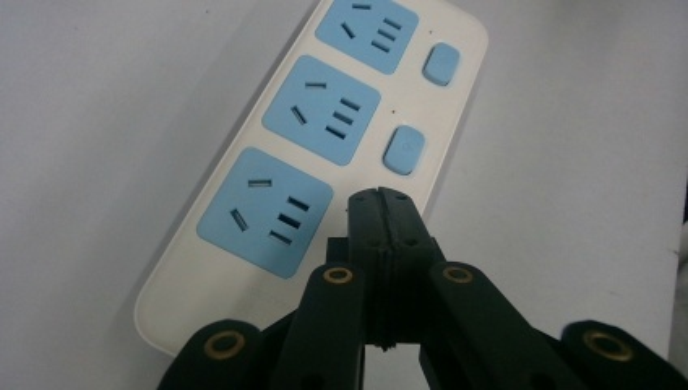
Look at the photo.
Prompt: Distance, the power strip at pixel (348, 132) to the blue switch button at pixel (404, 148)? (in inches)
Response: 0.9 inches

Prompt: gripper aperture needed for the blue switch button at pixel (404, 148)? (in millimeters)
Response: 11 millimeters

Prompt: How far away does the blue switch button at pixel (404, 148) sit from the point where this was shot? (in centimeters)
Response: 12.9 centimeters

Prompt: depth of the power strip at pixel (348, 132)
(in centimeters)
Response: 12.9 centimeters

